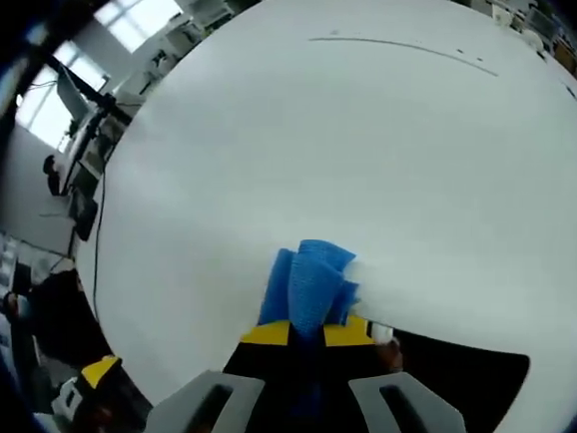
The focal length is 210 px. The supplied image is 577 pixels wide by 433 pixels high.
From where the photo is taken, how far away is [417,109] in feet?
0.52

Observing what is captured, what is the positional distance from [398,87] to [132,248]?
1.245ft

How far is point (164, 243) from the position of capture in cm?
20.4

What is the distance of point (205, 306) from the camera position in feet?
0.54

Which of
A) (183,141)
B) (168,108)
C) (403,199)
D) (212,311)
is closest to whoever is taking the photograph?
(403,199)

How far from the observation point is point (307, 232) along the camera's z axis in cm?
15.5

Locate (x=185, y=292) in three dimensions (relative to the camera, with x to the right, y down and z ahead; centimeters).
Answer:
(-10.0, 7.1, 17.5)

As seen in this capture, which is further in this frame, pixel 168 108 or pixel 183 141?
pixel 168 108

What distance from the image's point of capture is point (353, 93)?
18.6 cm

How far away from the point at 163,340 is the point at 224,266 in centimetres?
12.1

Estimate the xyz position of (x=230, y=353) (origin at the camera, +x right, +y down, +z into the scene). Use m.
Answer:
(-0.050, 0.112, 0.142)

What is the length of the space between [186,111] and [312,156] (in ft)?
0.83

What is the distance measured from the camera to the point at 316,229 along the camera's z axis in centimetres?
15.3

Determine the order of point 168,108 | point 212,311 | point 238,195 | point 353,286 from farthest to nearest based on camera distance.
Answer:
point 168,108, point 238,195, point 212,311, point 353,286

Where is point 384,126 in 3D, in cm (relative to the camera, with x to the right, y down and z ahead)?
(8.5, -8.2, 16.2)

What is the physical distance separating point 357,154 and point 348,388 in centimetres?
16.0

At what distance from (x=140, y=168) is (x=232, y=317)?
0.29 metres

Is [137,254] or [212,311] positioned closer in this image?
[212,311]

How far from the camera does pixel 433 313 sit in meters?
0.11

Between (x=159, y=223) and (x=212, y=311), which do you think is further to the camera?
(x=159, y=223)

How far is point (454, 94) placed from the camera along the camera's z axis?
148 mm

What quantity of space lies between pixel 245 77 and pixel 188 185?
7.30 inches

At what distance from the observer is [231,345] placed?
14.4 centimetres
